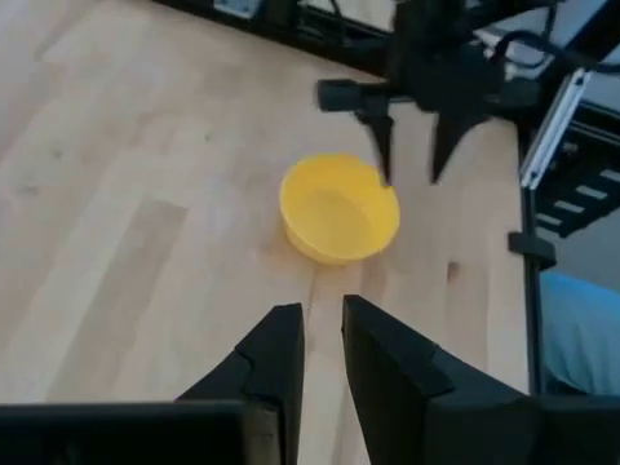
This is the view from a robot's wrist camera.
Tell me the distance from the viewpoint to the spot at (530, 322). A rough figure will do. It's 46 centimeters away.
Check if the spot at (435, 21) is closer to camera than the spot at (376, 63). Yep.
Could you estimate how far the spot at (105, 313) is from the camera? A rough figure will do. It's 35 centimeters away.
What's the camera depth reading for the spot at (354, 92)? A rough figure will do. The spot at (354, 92) sits about 35 centimeters away.
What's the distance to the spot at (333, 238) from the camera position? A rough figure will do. That's 43 centimeters.
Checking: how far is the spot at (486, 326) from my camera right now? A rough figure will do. I'd say 44 centimeters.
